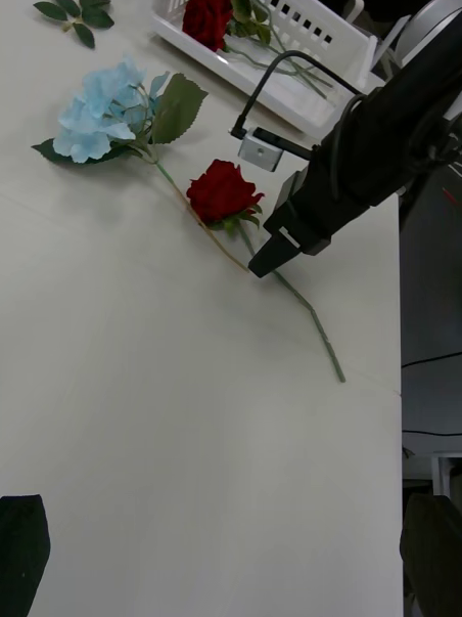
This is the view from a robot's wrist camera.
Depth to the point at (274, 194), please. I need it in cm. Approximately 58.7 centimetres
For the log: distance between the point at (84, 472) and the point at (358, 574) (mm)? Approximately 264 millimetres
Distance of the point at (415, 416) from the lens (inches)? Approximately 61.5 inches
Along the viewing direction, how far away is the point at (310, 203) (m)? Approximately 0.392 metres
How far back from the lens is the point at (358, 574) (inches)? Approximately 14.4 inches
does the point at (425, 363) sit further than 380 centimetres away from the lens No
